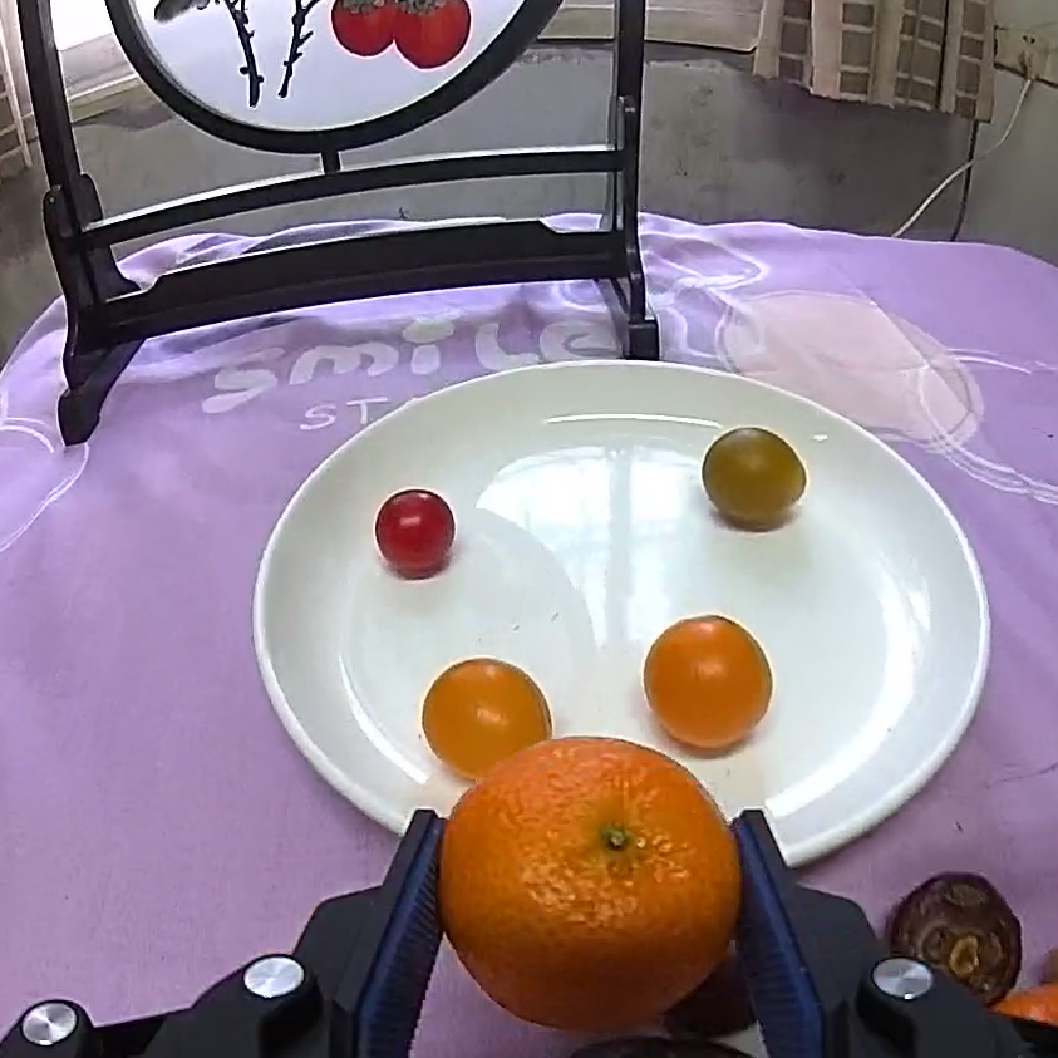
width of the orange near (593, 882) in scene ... 4.2 centimetres
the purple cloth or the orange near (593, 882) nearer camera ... The orange
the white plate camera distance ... 30.4 centimetres
